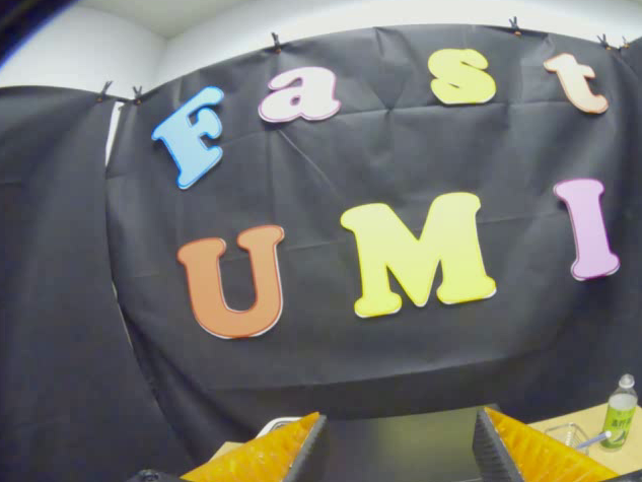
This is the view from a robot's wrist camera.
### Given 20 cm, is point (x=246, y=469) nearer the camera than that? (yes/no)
Yes.

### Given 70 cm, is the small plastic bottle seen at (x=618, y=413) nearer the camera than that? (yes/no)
Yes.

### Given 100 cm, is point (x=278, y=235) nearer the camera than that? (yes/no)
Yes.

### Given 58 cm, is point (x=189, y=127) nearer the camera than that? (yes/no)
No.

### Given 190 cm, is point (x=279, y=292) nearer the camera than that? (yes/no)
Yes.

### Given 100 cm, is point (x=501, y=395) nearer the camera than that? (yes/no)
Yes.

